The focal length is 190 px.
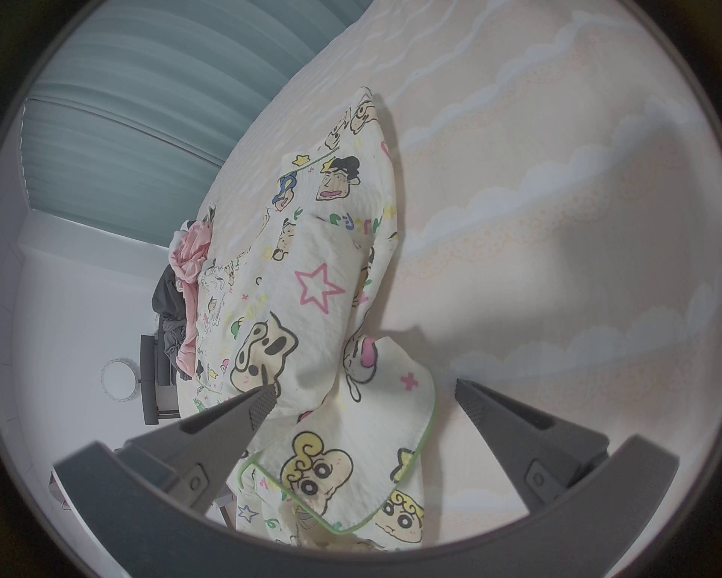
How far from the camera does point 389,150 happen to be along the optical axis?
129 millimetres

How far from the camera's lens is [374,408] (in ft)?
0.290

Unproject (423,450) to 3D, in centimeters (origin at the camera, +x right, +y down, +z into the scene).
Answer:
(3.4, 8.7, 8.4)

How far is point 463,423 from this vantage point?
0.250ft

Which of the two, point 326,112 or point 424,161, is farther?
point 326,112

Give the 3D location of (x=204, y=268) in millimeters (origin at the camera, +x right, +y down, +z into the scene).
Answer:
(-435, -57, 452)

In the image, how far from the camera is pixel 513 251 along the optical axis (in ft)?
0.243

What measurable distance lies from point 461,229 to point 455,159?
0.047 meters

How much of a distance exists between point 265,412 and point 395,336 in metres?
0.079

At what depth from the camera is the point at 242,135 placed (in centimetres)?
97.4

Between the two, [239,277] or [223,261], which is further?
[223,261]

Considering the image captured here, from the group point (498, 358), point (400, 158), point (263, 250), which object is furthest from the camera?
point (263, 250)

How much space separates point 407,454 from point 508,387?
2.14 inches

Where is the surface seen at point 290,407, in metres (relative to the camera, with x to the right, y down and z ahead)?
(-0.041, 0.069, 0.100)

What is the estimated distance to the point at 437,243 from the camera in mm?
101

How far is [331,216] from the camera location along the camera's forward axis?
0.119 metres

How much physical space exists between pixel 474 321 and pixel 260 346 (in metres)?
0.112

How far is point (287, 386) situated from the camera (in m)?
0.099

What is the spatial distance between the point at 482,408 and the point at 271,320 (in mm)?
110

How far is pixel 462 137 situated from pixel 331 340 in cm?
14.5

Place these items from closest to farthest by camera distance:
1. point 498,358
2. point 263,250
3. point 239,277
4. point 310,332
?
point 498,358 → point 310,332 → point 263,250 → point 239,277

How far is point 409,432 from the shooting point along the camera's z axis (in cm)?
7.6
